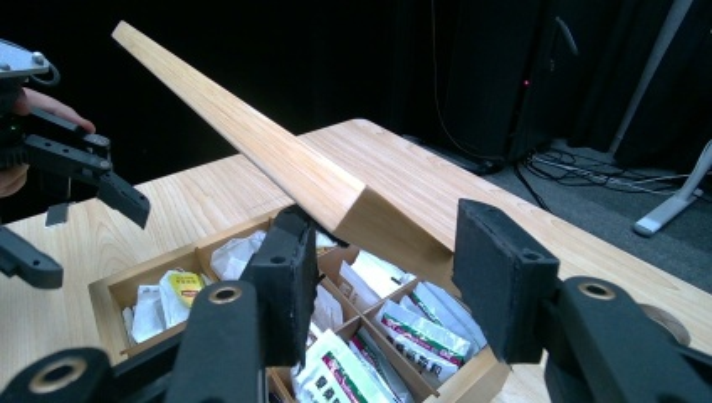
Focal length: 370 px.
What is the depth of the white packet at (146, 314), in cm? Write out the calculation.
Physical span ≈ 2.0 cm
Opposite edges: (135, 314), (162, 314)
Span in the image = 162 − 135 = 27 px
Depth = focal length × physical span ÷ span in the image = 370 × 2.0 ÷ 27 = 27.4 cm
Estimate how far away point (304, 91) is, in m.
1.30
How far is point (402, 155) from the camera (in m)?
0.60
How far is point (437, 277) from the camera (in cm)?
12.1
